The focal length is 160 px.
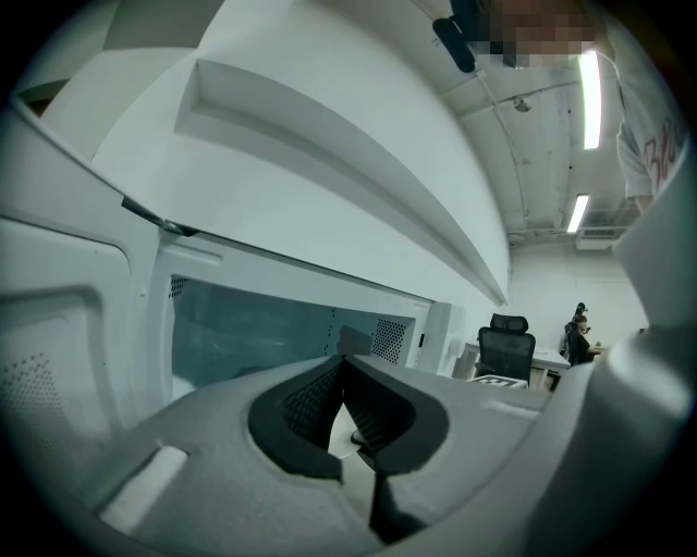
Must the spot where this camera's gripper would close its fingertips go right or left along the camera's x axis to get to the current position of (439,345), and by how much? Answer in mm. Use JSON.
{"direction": "right", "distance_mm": 146}

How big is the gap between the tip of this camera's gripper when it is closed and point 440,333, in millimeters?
199

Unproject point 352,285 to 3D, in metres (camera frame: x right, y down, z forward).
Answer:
(0.007, 0.010, 0.163)

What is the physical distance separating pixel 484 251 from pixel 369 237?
1.21 meters

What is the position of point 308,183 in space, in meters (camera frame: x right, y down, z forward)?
(-0.119, -0.304, 0.491)

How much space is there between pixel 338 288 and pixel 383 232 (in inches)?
23.11

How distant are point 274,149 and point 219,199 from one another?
239 millimetres

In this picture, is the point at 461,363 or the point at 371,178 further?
the point at 461,363

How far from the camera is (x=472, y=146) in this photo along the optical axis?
133.8 cm

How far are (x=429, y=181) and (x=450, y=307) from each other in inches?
24.57

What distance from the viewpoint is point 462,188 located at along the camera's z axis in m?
0.88

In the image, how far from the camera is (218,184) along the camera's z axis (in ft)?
1.13

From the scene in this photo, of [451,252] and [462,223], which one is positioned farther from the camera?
[451,252]

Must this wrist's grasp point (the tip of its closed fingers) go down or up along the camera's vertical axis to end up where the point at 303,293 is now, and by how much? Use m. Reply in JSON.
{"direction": "up", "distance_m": 0.038}

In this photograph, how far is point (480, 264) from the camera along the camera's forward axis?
1256 mm

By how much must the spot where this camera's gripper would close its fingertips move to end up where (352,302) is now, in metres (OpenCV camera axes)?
(-0.001, -0.025, 0.055)

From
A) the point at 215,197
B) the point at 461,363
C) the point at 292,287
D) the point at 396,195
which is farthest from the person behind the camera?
the point at 461,363

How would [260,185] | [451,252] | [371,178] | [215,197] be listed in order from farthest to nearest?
[451,252], [371,178], [260,185], [215,197]

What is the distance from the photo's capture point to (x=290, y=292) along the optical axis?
0.13 m

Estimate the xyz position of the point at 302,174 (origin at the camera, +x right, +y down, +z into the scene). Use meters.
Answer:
(-0.139, -0.330, 0.477)

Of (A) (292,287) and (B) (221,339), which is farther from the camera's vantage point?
(B) (221,339)

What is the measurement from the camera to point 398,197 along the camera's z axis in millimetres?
711

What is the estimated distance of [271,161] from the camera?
421mm

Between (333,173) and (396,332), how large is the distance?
56.1 centimetres

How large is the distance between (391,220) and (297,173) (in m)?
0.44

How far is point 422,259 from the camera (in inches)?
33.42

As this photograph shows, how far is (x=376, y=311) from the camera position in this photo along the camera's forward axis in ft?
0.61
